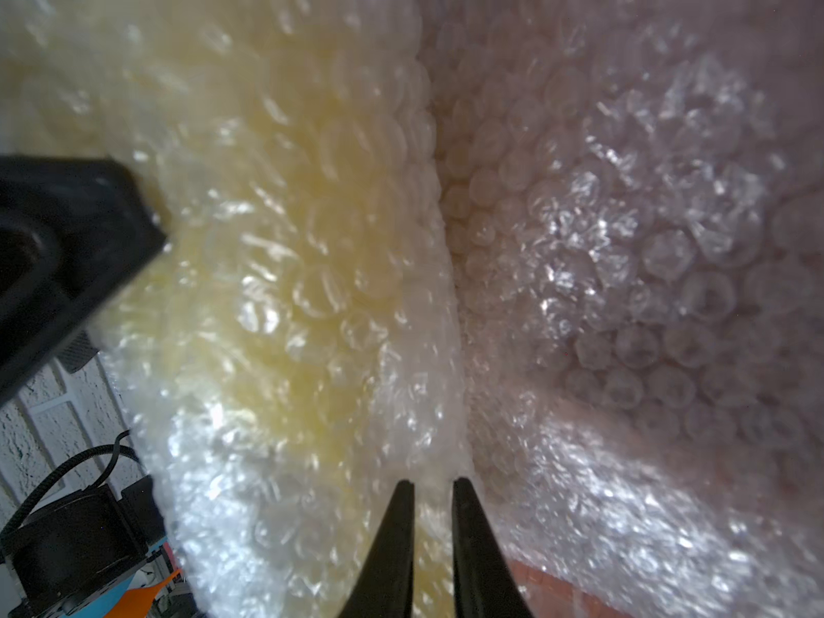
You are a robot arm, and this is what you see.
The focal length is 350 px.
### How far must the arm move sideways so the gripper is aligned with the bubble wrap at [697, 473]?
67 millimeters right

